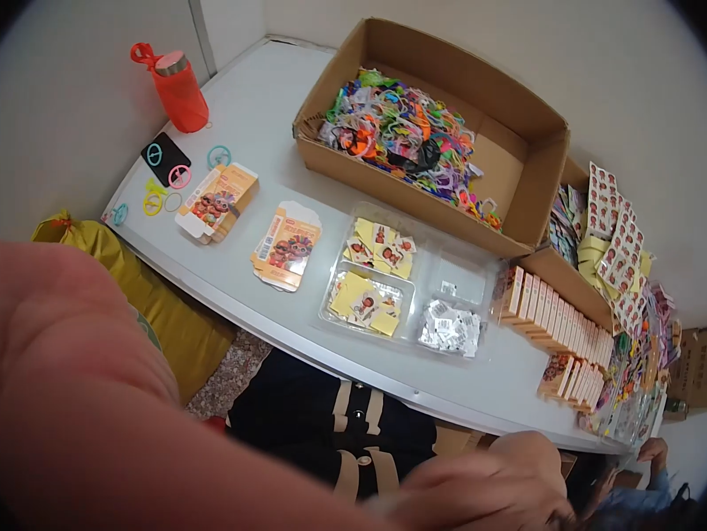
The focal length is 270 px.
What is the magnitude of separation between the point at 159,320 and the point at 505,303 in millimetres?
797

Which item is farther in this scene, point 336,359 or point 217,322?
point 217,322

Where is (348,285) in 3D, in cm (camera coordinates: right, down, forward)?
(-0.7, 3.2, 44.0)

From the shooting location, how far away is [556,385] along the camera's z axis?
15.99 inches

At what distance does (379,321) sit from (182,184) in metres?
0.462

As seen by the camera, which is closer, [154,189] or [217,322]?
[154,189]

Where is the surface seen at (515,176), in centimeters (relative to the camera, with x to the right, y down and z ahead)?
(36.6, -20.1, 50.9)

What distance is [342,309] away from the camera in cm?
43.6

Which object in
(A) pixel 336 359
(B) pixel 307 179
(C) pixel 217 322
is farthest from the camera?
(C) pixel 217 322

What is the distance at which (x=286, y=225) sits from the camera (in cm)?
45.6

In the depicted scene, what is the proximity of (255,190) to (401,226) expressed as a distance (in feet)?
0.891

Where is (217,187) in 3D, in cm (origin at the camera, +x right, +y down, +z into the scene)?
(-22.9, -13.2, 40.5)

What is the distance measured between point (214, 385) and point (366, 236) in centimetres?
94.8

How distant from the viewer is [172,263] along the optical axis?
438mm

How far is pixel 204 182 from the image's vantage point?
0.402 metres

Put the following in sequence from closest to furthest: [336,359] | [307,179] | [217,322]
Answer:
[336,359], [307,179], [217,322]

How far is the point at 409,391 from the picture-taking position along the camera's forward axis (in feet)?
1.407

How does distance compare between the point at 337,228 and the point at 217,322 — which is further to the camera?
the point at 217,322

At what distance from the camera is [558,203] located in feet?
1.625

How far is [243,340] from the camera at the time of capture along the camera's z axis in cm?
100.9

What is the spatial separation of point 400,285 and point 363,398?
203 mm

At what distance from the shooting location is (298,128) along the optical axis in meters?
0.359

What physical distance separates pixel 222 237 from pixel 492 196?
1.744ft
